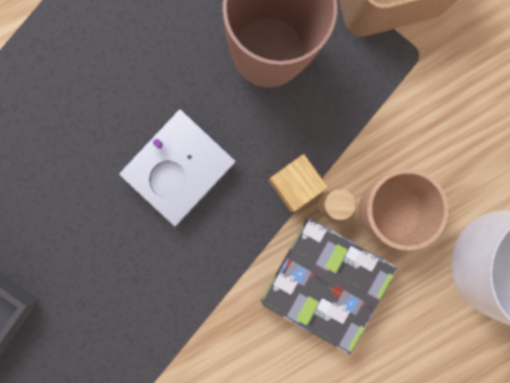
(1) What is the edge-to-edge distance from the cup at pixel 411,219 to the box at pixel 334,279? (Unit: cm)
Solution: 1.3
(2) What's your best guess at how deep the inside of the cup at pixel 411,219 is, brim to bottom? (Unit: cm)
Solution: 5.4
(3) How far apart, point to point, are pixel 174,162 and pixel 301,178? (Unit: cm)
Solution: 12.1
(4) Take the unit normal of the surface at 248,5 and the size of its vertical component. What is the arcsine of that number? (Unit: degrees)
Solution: 5
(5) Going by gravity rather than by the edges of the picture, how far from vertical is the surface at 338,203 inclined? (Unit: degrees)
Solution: 90
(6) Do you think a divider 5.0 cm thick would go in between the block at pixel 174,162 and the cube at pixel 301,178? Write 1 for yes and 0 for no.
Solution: 0
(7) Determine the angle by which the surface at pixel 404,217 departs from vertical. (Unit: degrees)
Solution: 90
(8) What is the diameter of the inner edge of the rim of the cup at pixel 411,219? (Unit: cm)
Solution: 6.4
